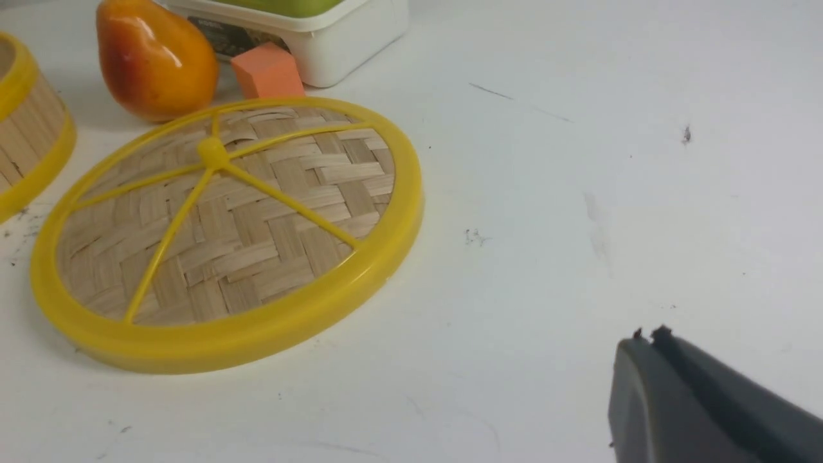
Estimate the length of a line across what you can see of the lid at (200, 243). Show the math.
Physical size ≈ 21.4 cm
Endpoints: (35, 299), (420, 171)
Size in the image = sqrt((420 - 35)^2 + (299 - 171)^2) = 406 px
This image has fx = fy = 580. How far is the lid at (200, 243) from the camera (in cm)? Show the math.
Distance from the camera = focal length * physical size / size in the image = 580 * 21.4 / 406 = 30.6 cm
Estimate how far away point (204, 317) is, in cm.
27.4
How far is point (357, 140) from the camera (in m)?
0.361
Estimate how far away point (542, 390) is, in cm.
24.9
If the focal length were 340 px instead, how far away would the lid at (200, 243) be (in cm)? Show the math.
Distance from the camera = focal length * physical size / size in the image = 340 * 21.4 / 406 = 17.9 cm
